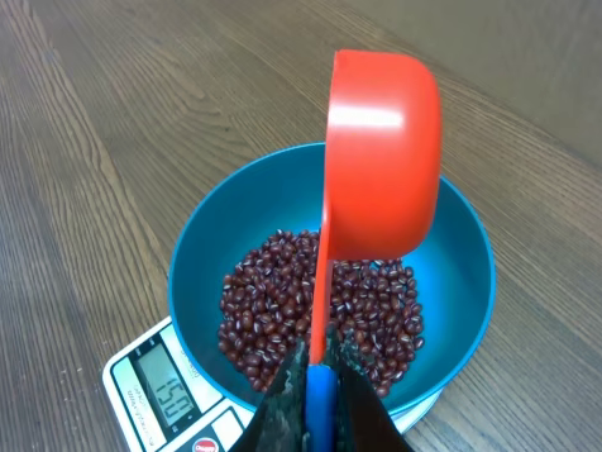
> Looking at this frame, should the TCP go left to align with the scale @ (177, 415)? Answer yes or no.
yes
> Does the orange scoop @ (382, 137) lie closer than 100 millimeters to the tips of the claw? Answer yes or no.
yes
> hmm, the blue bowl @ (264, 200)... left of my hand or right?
left
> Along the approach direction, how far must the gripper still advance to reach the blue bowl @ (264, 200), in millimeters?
approx. 183 millimeters
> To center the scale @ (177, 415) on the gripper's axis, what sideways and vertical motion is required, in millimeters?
left: 96 millimeters, down: 141 millimeters
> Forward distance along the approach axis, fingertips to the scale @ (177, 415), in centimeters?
approx. 10.6 centimeters
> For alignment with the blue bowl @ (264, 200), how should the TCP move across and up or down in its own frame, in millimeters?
left: 47 millimeters, down: 30 millimeters
